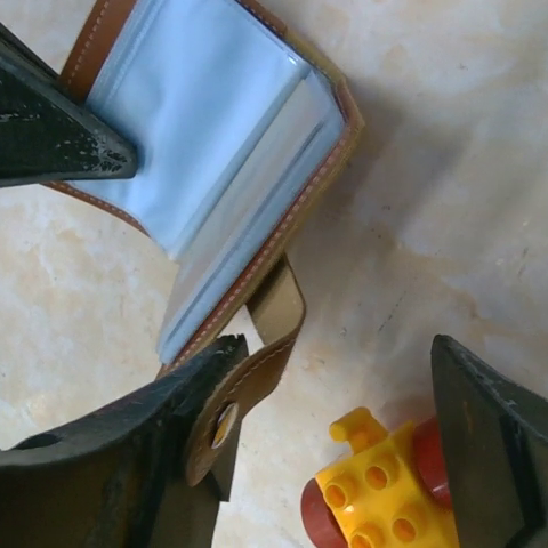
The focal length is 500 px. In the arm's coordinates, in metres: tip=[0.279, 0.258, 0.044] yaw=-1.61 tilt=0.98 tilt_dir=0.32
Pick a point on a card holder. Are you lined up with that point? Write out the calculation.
Card holder: at (263, 290)
Spot straight below the gripper: (376, 337)
Error right in the image ≈ -0.018 m
Error up in the image ≈ 0.016 m
Image right, in the arm's axes = (cos(yaw), sin(yaw)) = (cos(-1.61), sin(-1.61)) = (-0.039, -0.999)
Image up, in the arm's axes = (-sin(yaw), cos(yaw)) = (0.999, -0.039)
Move = error right * image right + error up * image up = -0.018 * (-0.039, -0.999) + 0.016 * (0.999, -0.039) = (0.017, 0.017) m
Target = tip + move = (0.279, 0.258) + (0.017, 0.017) = (0.296, 0.275) m
Distance to move = sqrt(0.017^2 + 0.017^2) = 0.024 m
Lined up (within 0.02 m)? 0.024 >= 0.02, so no
